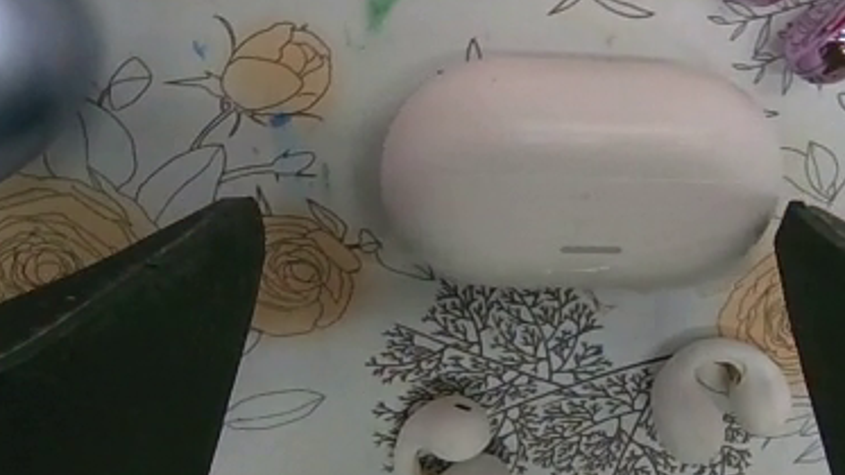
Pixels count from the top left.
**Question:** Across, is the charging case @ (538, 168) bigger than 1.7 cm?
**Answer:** Yep.

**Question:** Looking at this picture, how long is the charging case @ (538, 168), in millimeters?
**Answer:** 67 mm.

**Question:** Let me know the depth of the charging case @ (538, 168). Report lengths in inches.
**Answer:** 5.6 in.

